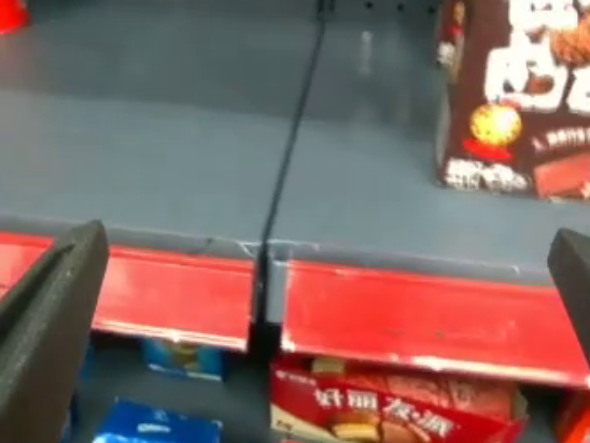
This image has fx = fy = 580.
[INFO] the surface at x=174, y=275 range from camera: 10.3 inches
[INFO] the brown cookie box at x=578, y=64 camera depth: 9.8 inches
[INFO] the surface at x=472, y=403 camera distance: 21.2 inches
[INFO] the surface at x=163, y=107 camera depth: 13.7 inches
[INFO] farther item, the surface at x=289, y=167 vs the surface at x=27, y=27: the surface at x=27, y=27
[INFO] measured depth of the surface at x=550, y=206: 11.0 inches
